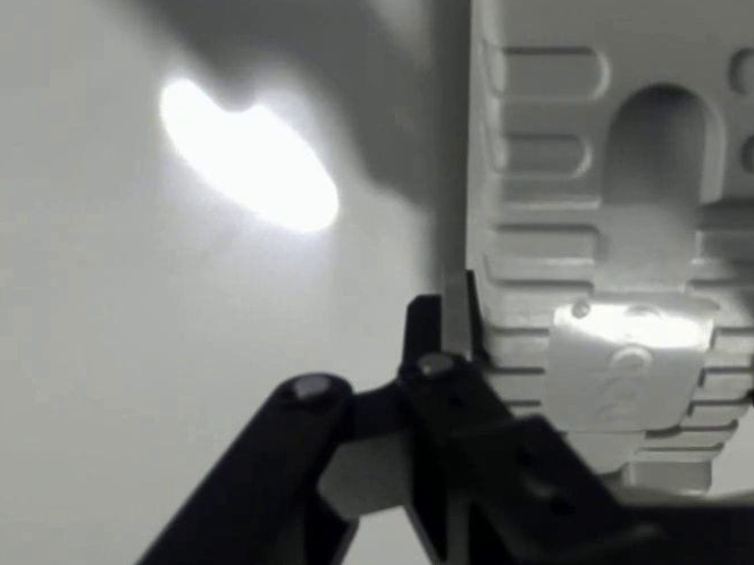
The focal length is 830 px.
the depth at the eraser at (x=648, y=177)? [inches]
5.3 inches
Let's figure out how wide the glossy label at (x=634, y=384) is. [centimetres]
2.9 centimetres
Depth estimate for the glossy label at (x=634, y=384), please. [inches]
6.1 inches
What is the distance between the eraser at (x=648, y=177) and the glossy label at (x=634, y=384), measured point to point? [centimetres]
4.2 centimetres
